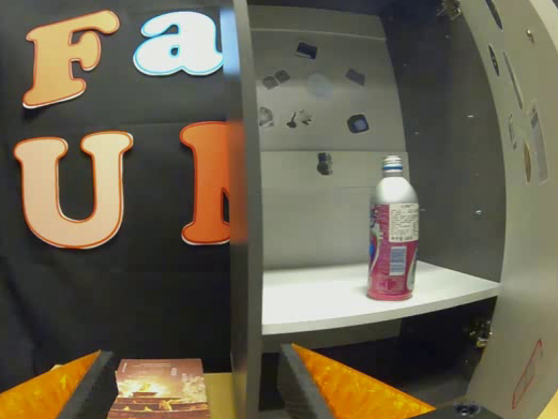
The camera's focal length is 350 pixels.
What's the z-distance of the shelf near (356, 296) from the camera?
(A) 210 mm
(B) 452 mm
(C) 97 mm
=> B
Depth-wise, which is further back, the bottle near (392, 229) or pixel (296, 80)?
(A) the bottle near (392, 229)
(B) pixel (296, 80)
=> B
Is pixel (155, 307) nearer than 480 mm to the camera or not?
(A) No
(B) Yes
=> A
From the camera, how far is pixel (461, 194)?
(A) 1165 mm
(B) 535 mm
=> B
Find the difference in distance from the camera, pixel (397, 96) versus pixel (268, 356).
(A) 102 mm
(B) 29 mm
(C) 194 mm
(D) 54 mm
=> A
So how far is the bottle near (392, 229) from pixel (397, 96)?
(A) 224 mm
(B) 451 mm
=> B
